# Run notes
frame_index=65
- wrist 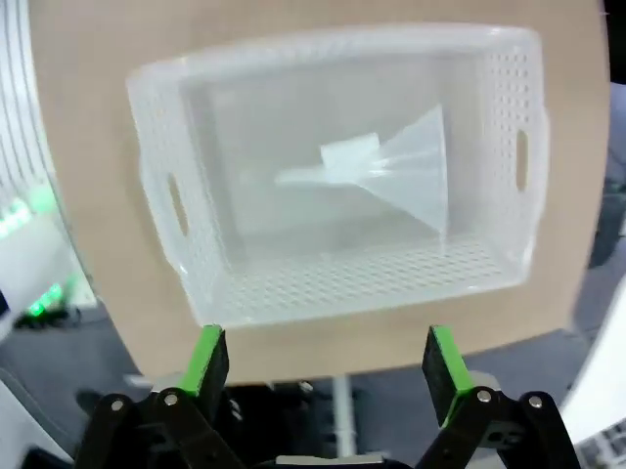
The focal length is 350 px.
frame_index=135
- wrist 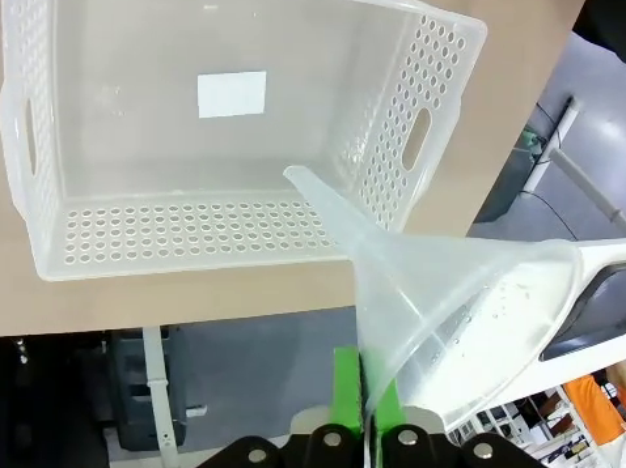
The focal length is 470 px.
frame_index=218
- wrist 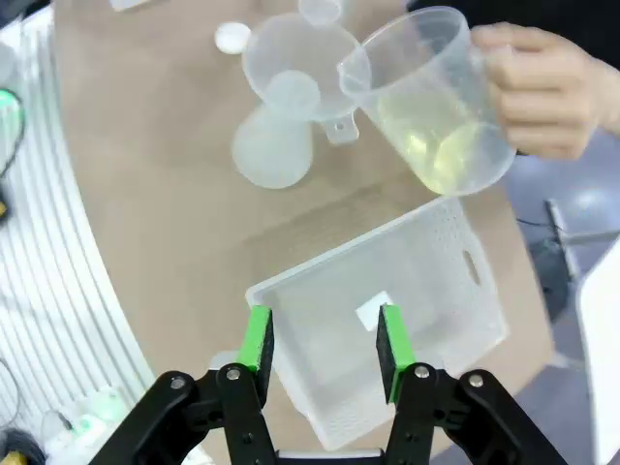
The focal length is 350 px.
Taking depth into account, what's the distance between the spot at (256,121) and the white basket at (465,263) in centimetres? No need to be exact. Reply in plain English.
A straight line from the spot at (256,121) to the white basket at (465,263) would be 35 cm long.

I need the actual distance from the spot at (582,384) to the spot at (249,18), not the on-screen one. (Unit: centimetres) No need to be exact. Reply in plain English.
Measured in 3D, the distance from the spot at (582,384) to the spot at (249,18) is 240 cm.

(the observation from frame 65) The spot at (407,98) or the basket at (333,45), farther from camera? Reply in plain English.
Comparing how far the spot at (407,98) and the basket at (333,45) are from the camera, the farther is the spot at (407,98).

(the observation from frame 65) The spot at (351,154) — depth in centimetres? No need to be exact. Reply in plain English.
The camera is separated from the spot at (351,154) by 30 cm.

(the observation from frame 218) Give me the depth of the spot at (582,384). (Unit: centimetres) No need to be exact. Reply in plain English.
The spot at (582,384) is at a depth of 155 cm.

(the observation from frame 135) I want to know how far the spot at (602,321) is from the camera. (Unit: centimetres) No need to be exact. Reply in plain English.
The distance between the lens and the spot at (602,321) is 97 cm.

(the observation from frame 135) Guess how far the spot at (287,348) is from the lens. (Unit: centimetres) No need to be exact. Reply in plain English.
The image puts the spot at (287,348) at a depth of 223 cm.

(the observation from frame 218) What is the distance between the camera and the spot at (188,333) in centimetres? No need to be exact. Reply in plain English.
The range from the camera to the spot at (188,333) is 41 cm.

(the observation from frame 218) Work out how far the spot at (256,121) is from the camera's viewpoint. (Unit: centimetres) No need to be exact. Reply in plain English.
From the lens, the spot at (256,121) is about 45 cm away.

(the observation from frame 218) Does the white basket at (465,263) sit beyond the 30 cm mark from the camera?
yes

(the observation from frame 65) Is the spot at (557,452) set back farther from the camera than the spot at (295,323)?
no

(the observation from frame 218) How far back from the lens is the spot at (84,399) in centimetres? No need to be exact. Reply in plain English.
The spot at (84,399) has a depth from the camera of 47 cm.

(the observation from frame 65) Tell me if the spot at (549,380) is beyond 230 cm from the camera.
no

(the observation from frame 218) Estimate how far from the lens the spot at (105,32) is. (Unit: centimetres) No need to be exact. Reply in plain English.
From where the picture was taken, the spot at (105,32) is about 41 cm away.

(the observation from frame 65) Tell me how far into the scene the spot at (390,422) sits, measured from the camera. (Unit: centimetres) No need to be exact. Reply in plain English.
The camera sees the spot at (390,422) at a depth of 177 cm.

